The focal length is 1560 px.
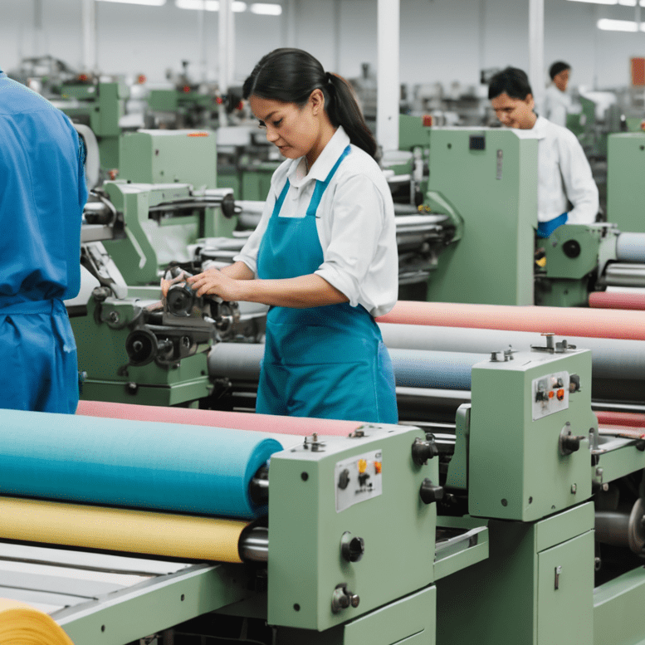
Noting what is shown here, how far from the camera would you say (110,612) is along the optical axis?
2.22 metres

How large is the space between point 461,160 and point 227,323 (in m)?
1.93

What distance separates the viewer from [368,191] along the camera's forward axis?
3221mm

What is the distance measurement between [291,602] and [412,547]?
0.42 m

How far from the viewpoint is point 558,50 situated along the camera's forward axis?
2090cm

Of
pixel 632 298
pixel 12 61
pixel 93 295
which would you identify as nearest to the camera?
pixel 93 295

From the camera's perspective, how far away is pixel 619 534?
428 centimetres

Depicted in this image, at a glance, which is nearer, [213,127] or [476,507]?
[476,507]

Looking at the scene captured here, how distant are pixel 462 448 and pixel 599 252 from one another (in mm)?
2230

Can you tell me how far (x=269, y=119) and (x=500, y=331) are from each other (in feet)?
4.00

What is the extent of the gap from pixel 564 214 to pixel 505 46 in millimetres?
16267

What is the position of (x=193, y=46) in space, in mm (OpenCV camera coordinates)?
(-1737, -3732, 20976)

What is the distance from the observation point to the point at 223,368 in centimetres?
416

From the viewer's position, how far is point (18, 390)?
115 inches

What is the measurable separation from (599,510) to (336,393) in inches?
54.3

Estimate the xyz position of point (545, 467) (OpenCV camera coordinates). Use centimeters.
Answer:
(50, 33, 353)

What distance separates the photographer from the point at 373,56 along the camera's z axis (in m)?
22.4

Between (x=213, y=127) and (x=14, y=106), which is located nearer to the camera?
(x=14, y=106)

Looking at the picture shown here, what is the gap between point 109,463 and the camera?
2.52m

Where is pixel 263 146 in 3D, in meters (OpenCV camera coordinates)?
(-0.46, -1.39, 12.26)

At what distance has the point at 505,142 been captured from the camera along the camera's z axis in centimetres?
527

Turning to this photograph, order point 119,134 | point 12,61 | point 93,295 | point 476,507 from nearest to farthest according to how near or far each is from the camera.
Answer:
point 476,507 < point 93,295 < point 119,134 < point 12,61

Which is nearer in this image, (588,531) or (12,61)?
(588,531)
